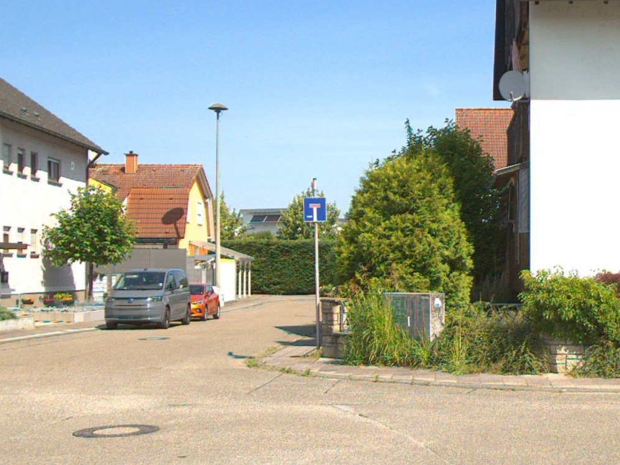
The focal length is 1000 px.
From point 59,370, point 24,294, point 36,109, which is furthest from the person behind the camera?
point 36,109

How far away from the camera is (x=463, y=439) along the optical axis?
8827 mm

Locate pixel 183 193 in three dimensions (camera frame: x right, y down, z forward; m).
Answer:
(-7.79, -2.30, 63.64)

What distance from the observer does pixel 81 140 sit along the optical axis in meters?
43.3

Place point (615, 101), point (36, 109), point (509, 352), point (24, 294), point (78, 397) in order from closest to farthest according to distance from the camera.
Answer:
point (78, 397)
point (509, 352)
point (615, 101)
point (24, 294)
point (36, 109)

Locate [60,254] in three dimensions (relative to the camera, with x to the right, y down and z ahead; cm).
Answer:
(-959, 84, 4001)

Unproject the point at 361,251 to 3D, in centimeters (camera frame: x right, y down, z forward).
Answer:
(112, 40, 2168)

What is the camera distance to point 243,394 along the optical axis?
41.4 ft

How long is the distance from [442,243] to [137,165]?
4806 cm

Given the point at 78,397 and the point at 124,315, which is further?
the point at 124,315

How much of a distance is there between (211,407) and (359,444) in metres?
3.10

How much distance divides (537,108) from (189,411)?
12.4 metres

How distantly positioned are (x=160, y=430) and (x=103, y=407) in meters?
2.20

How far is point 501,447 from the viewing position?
8275 mm

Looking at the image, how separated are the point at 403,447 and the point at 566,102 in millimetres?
14004

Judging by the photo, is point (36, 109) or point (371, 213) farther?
point (36, 109)

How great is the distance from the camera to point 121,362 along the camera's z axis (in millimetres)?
17897

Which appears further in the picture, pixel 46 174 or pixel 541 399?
pixel 46 174

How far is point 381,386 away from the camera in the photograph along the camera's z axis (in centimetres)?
1299

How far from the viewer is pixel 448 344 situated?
15.2 meters

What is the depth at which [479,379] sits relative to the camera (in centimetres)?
1330

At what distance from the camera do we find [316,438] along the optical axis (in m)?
8.95

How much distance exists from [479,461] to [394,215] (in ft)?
45.8
